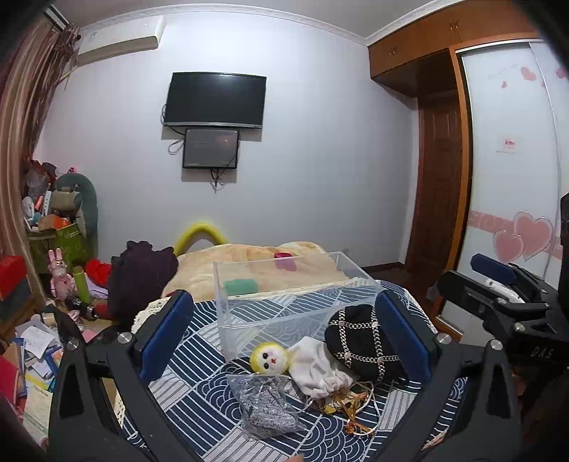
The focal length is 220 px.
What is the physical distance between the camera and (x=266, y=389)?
199 mm

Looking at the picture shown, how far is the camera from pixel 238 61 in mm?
1311

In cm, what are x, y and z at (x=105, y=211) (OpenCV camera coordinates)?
(-138.4, -14.6, 126.1)

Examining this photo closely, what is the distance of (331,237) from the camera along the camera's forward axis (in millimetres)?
1957

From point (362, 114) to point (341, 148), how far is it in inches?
17.37

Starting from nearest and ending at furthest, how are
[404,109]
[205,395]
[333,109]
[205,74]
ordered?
[205,395], [205,74], [333,109], [404,109]

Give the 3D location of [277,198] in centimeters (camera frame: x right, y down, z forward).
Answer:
(-5.9, -24.5, 170.1)

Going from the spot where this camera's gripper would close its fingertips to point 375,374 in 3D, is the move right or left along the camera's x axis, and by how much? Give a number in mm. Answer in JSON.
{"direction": "right", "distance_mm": 107}

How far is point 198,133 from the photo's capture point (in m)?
1.327

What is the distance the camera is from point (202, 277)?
68.1 centimetres

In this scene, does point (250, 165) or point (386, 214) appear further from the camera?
point (386, 214)

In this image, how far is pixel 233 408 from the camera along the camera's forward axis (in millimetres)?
190

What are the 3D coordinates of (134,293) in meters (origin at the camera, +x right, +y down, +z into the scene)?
(-0.508, 0.213, 0.594)

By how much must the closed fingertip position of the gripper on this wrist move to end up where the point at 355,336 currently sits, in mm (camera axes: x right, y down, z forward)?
(87, 96, 107)

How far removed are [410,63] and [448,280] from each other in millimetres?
2029

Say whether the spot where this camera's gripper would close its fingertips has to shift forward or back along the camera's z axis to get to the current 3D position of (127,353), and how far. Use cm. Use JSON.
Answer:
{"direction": "back", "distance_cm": 7.6}

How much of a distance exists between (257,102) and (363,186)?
1201 millimetres

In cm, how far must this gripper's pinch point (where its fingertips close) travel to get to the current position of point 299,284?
31.4

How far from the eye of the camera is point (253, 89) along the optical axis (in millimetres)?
1366

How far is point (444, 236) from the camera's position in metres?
1.705

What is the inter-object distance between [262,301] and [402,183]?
7.402 feet

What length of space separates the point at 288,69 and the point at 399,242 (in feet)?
6.994

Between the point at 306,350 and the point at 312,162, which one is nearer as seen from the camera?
the point at 306,350

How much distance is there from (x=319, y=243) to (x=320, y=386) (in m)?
1.753

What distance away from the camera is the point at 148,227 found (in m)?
1.423

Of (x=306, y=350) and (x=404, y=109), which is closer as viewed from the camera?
(x=306, y=350)

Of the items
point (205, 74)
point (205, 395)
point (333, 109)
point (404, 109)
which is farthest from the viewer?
point (404, 109)
